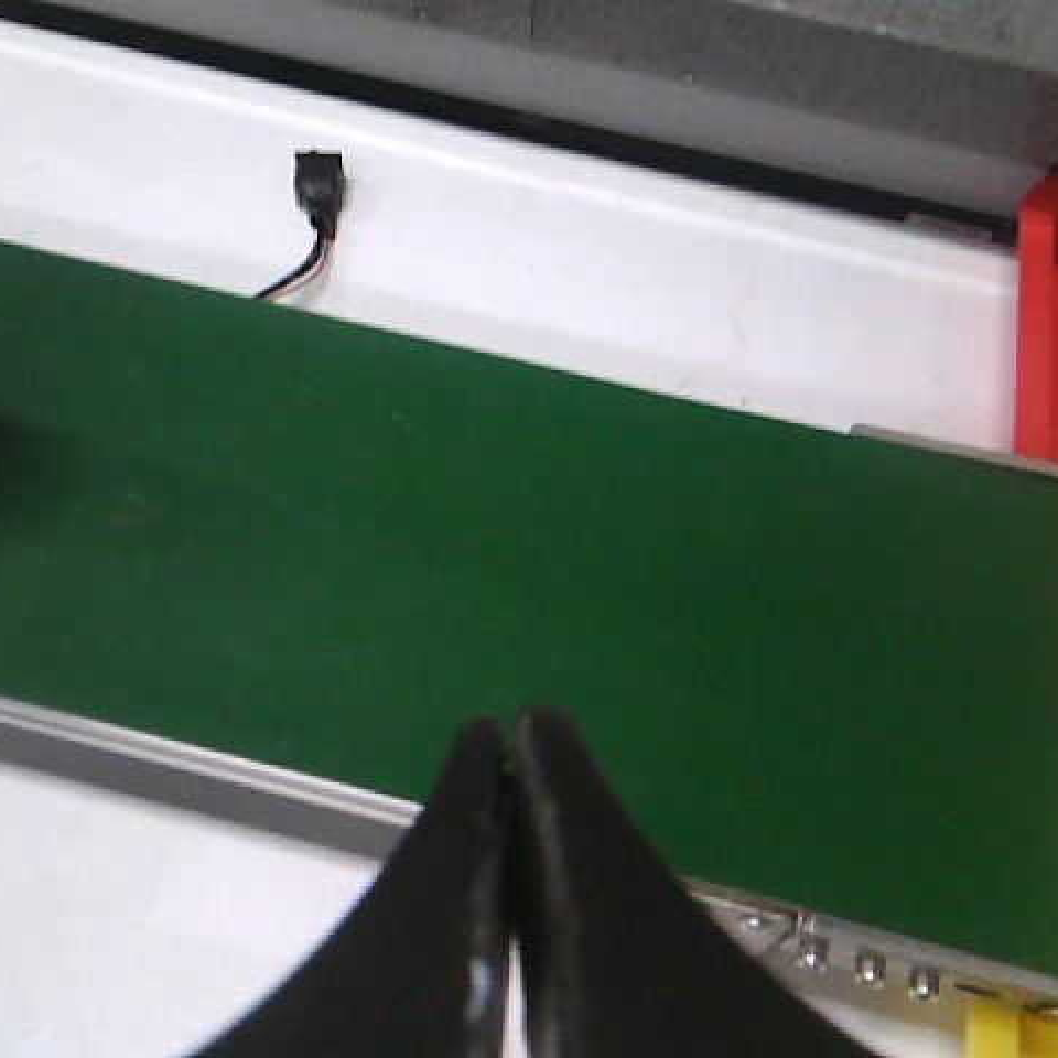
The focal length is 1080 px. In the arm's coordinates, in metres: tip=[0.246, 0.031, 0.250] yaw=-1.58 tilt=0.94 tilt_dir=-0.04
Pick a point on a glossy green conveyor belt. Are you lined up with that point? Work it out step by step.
Glossy green conveyor belt: at (303, 541)
Spot straight below the gripper: (515, 1032)
Gap right in the image ~ -0.061 m
Gap up in the image ~ 0.130 m
Image right, in the arm's axes = (cos(yaw), sin(yaw)) = (cos(-1.58), sin(-1.58)) = (-0.009, -1.000)
Image up, in the arm's axes = (-sin(yaw), cos(yaw)) = (1.000, -0.009)
Move = gap right * image right + gap up * image up = -0.061 * (-0.009, -1.000) + 0.130 * (1.000, -0.009) = (0.131, 0.060) m
New position = tip + move = (0.246, 0.031) + (0.131, 0.060) = (0.377, 0.091) m
Length of the move = sqrt(0.131**2 + 0.060**2) = 0.144 m
Lined up (within 0.02 m)? 0.144 >= 0.02, so no
